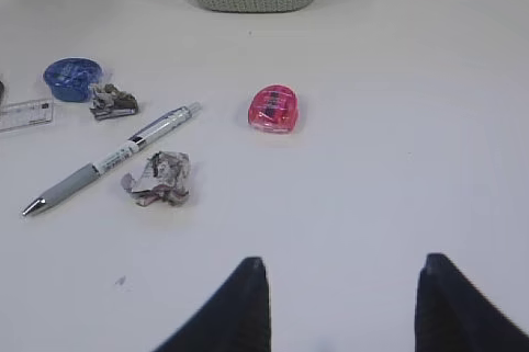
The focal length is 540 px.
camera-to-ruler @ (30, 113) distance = 429mm.
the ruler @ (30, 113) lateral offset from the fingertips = 239mm to the left.
